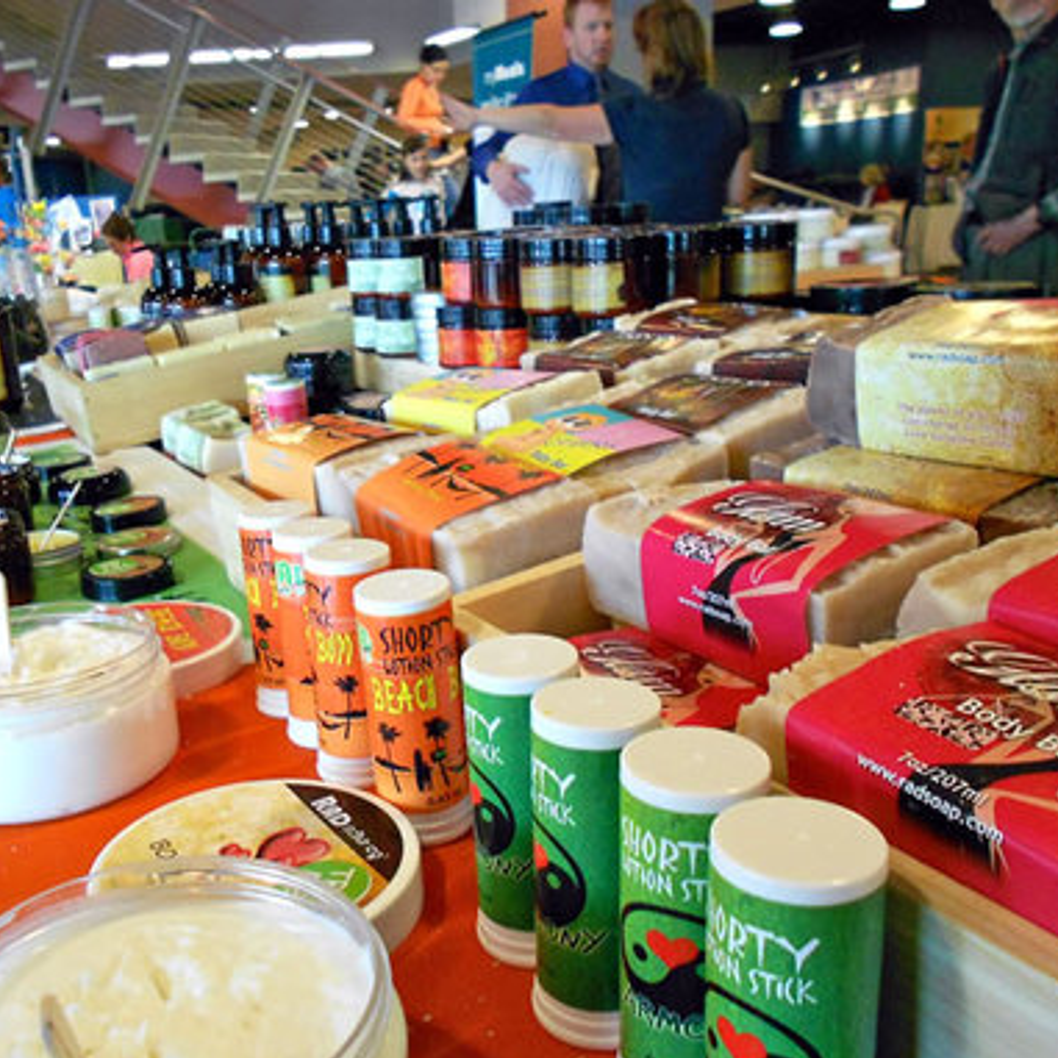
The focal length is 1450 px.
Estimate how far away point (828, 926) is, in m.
0.285
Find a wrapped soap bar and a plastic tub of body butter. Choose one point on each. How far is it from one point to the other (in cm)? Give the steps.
Wrapped soap bar: pixel (759, 567), depth ≈ 42.3 cm
Plastic tub of body butter: pixel (37, 715), depth ≈ 45.9 cm
Offset across the image ≈ 22.6 cm
Depth offset = 45.9 − 42.3 = 3.6 cm
Total distance = √(offset across the image² + depth offset²) = √(22.6² + 3.6²) = 22.9 cm
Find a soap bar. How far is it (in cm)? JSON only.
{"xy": [828, 601], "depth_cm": 40.7}
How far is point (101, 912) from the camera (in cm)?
36.3
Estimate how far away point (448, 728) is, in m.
0.425
